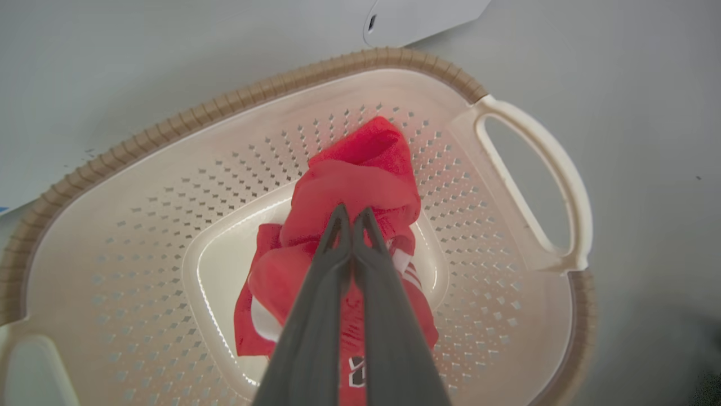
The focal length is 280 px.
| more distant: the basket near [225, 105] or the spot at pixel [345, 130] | The spot at pixel [345, 130]. |
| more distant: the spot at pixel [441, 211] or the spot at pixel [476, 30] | The spot at pixel [476, 30]. |
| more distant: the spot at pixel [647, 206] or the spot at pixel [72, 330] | The spot at pixel [647, 206]. |
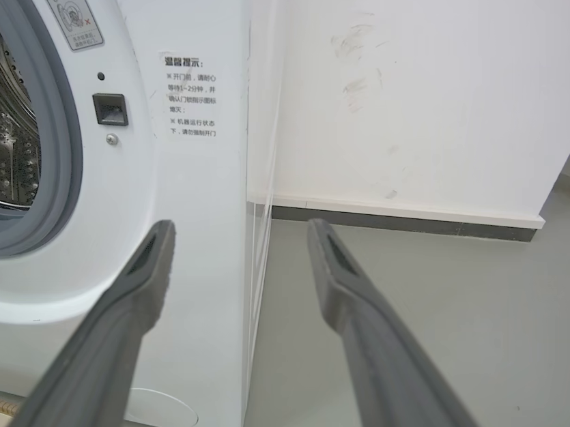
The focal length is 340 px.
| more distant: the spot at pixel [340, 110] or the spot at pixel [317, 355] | The spot at pixel [340, 110]. |
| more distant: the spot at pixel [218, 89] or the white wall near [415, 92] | The white wall near [415, 92]. |
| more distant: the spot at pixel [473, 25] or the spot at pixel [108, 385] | The spot at pixel [473, 25]. |
